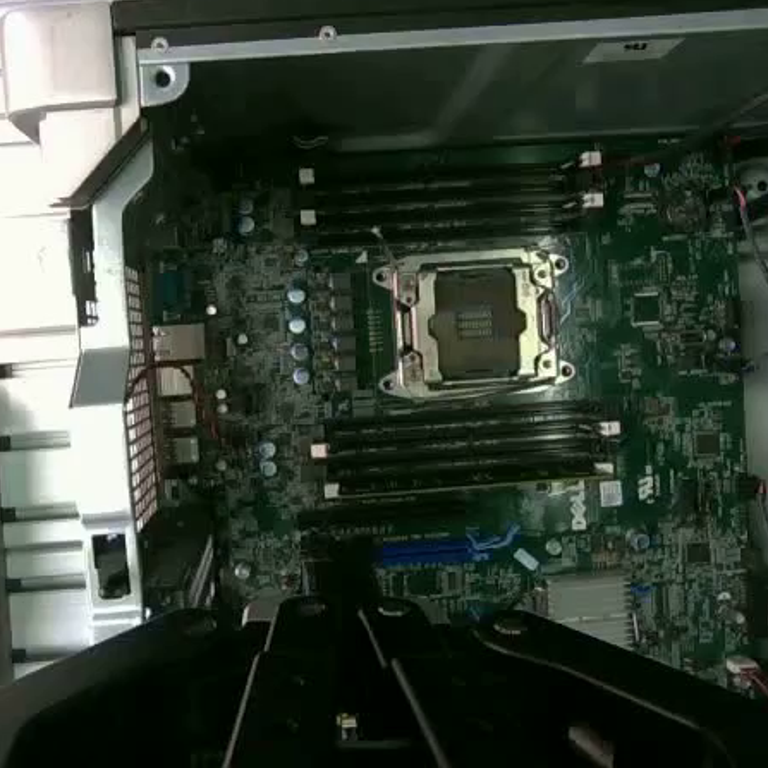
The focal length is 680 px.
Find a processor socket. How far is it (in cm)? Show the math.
Pixel: (475, 313)
Edge pixels: (394, 329), (555, 318)
Apparent span = √((555 - 394)² + (329 - 318)²) = 161 px
Actual span ≈ 8.4 cm
Depth = focal length · actual span / apparent span = 680 · 8.4 / 161 = 35.5 cm
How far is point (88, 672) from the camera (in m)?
0.087
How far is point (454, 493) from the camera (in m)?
0.354
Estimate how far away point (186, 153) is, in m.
0.296
